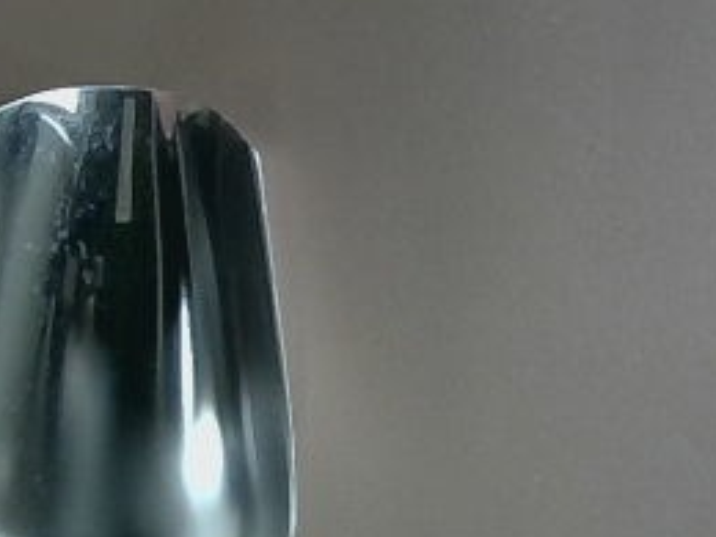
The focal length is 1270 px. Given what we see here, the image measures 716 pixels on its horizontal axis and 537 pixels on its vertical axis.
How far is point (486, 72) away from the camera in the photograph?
1.030 ft

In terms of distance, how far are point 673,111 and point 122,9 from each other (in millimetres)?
139

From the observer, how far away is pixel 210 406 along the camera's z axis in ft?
0.993

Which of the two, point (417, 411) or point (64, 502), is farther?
point (417, 411)

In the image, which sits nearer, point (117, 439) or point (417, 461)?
point (117, 439)

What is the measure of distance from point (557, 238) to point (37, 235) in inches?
4.99

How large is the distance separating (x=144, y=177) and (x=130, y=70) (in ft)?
0.096

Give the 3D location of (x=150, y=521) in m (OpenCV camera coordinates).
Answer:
(-0.049, 0.060, 0.303)

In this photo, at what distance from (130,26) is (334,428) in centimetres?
11.3

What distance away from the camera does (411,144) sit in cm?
31.6

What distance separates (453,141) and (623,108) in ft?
0.141

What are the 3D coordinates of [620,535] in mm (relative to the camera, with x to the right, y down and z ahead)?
(66, 67, 326)

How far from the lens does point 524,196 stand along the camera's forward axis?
0.317m

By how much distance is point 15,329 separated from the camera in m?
0.297

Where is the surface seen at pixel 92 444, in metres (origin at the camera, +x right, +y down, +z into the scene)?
(-0.063, 0.041, 0.301)

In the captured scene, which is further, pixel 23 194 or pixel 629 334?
pixel 629 334

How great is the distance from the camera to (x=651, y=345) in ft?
1.054

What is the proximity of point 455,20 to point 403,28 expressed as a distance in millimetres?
13

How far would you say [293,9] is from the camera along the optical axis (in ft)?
1.024

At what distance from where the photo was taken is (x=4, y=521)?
29.9 centimetres

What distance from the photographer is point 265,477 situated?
0.299 metres
